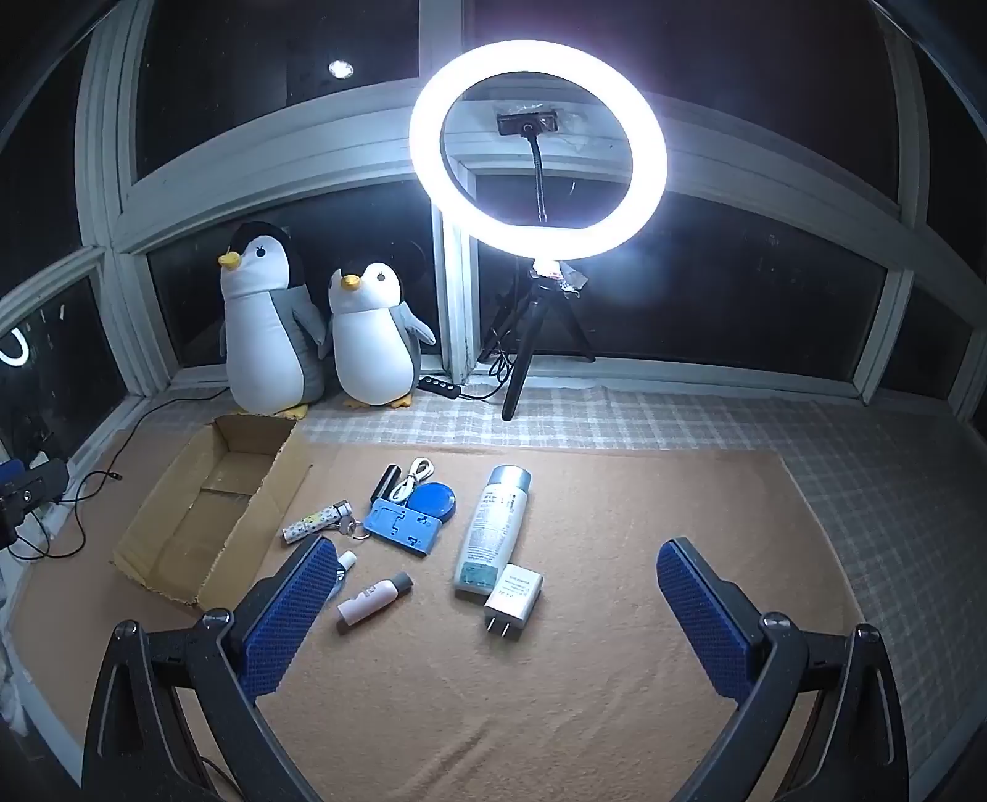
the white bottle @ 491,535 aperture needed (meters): 0.044
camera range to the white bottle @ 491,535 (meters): 0.340
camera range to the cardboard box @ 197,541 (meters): 0.333
